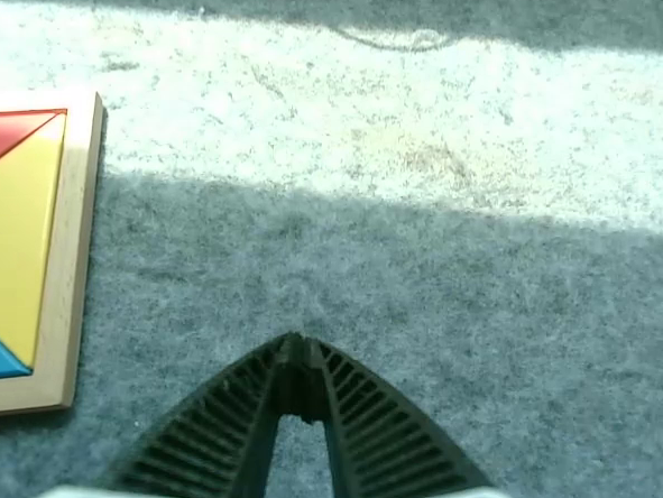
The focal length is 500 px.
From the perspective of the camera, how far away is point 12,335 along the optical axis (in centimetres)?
15.4

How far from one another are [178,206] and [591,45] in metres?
0.20

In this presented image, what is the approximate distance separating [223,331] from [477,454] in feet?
0.29

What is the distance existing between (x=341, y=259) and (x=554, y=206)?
0.08 metres

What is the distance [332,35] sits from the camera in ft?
0.74

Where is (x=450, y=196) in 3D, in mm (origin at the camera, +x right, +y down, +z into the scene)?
(45, -20, 192)

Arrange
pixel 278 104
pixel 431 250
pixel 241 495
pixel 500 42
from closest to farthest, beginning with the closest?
pixel 241 495 < pixel 431 250 < pixel 278 104 < pixel 500 42

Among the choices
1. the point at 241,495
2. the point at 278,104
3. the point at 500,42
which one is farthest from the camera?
the point at 500,42

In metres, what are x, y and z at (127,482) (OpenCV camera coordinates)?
(-0.031, 0.036, 0.078)

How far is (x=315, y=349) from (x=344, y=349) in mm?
49

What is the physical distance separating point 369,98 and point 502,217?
0.240 ft

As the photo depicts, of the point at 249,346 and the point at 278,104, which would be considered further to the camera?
the point at 278,104

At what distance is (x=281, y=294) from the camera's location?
0.17 m

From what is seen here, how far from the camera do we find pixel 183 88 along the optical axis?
21.0cm

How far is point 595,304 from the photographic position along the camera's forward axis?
0.574 feet

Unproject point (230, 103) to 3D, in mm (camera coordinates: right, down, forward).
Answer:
(-41, -59, 207)

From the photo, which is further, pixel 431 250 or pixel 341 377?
pixel 431 250

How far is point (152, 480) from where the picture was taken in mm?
79

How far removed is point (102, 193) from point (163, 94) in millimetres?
50

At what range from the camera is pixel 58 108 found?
0.19 metres

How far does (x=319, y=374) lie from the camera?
10.9 cm

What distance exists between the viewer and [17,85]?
207mm
